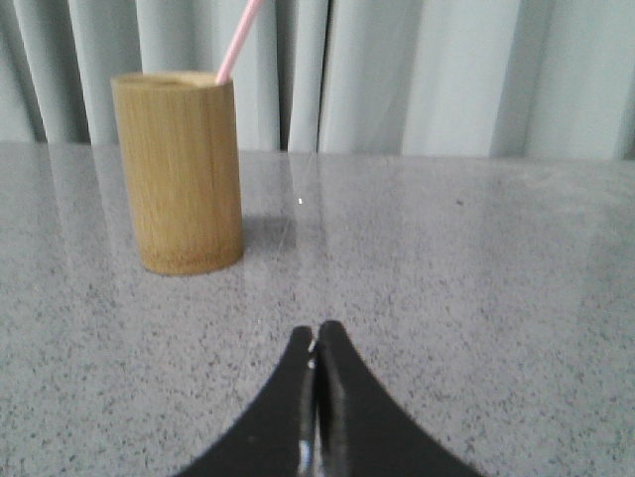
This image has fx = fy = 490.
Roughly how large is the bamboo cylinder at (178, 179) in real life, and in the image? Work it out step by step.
Actual size ~ 15.1 cm
Edges: (171, 73), (185, 274)
Size in the image = sqrt((185 - 171)**2 + (274 - 73)**2) = 201 px
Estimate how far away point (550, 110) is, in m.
0.675
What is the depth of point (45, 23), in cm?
65.6
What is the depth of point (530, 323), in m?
0.300
